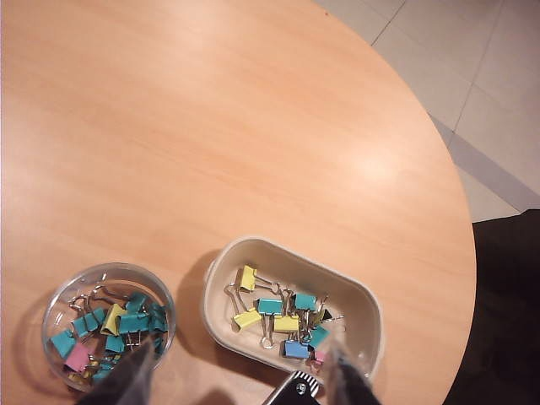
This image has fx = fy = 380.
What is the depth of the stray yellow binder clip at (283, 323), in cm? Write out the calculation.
Real span ≈ 2.6 cm
Edges: (273, 323), (298, 323)
Span in pixels = 298 - 273 = 25 px
Distance from the camera = focal length · real span / span in pixels = 380 · 2.6 / 25 = 39.5 cm
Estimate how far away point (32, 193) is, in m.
0.388
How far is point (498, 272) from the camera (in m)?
0.757
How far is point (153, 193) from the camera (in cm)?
43.2
